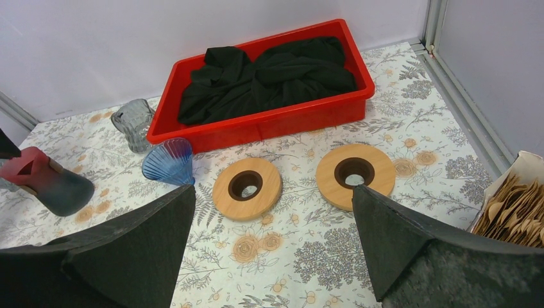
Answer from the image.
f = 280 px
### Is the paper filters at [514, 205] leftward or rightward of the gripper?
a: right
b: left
a: right

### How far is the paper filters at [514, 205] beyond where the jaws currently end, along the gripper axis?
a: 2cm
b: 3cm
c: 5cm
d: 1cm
c: 5cm

